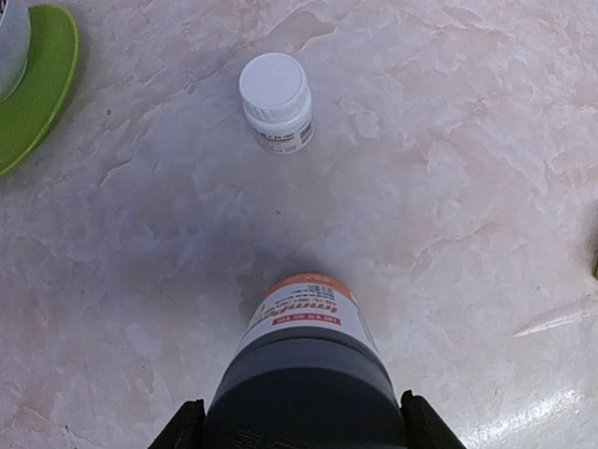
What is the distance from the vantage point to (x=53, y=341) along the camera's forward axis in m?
0.205

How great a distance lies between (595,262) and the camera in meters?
0.191

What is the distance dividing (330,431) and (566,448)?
0.219 meters

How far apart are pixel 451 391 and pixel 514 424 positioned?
52 millimetres

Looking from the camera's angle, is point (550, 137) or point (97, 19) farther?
point (97, 19)

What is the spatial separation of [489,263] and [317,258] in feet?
0.322

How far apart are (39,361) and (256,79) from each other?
8.87 inches

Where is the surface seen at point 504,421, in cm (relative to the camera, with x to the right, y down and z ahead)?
(12.3, 11.7, 18.2)

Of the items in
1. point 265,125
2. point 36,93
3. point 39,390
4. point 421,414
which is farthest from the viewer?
point 36,93

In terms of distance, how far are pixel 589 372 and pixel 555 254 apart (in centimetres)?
8.4

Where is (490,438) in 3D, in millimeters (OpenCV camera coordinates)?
(115, 127, 181)

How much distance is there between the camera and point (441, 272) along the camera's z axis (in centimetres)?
19.7

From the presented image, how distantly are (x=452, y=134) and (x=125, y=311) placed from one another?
21.9 centimetres

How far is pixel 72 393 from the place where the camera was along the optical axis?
0.655ft

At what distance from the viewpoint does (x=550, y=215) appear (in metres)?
0.197

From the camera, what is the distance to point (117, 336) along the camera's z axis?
20.3cm

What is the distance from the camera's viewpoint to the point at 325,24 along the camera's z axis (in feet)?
0.728

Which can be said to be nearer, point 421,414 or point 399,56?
point 421,414

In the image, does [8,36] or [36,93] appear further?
[36,93]

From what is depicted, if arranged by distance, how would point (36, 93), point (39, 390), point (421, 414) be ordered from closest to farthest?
1. point (421, 414)
2. point (39, 390)
3. point (36, 93)

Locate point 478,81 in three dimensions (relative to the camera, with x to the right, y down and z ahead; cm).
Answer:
(11.3, -9.1, 21.1)

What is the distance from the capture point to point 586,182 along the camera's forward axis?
0.650ft

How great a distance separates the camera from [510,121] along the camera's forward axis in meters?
0.206
